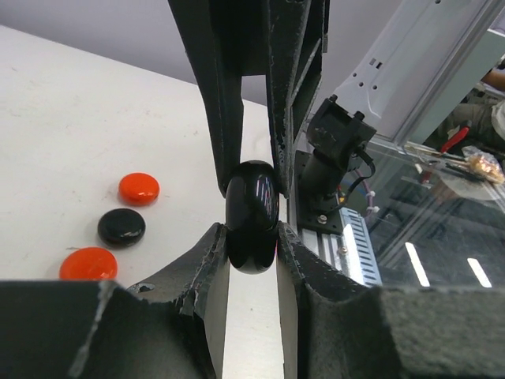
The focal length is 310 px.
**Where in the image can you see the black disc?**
(122,226)

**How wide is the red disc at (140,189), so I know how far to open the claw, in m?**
0.05

